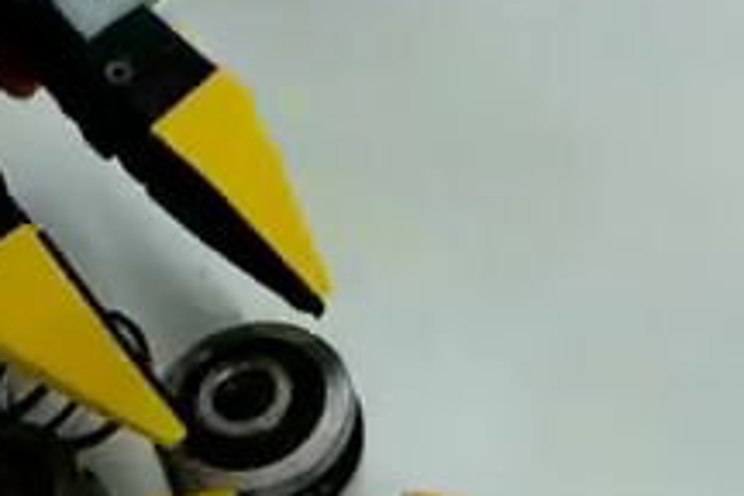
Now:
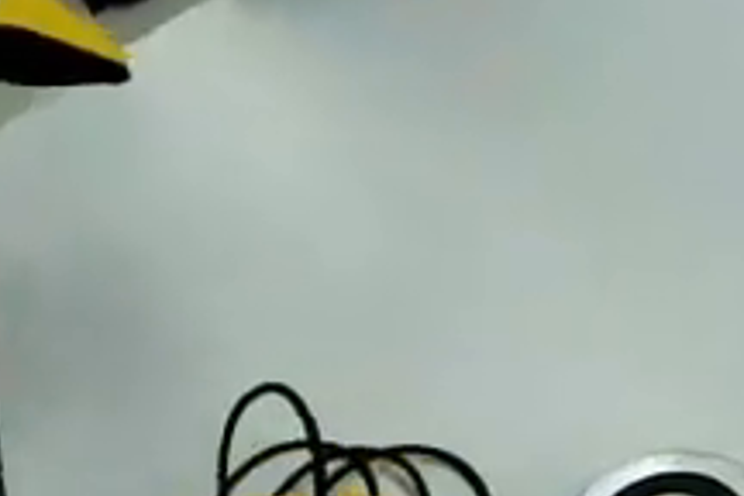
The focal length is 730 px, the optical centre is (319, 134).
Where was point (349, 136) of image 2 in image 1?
hidden
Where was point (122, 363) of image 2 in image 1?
out of view
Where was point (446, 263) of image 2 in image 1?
hidden
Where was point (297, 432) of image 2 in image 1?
hidden
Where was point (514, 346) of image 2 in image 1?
hidden
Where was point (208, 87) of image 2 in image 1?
hidden
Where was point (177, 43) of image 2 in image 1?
out of view
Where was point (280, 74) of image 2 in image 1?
out of view
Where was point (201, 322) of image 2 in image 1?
out of view
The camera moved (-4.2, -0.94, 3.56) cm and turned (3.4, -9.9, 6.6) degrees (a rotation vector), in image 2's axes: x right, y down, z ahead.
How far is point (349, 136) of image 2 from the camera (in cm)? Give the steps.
In image 1: hidden, so can't triangulate
Depth by eye ~ 28.4 cm
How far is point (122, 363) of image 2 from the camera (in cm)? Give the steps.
In image 1: out of view, so can't triangulate
Depth by eye ~ 22.4 cm
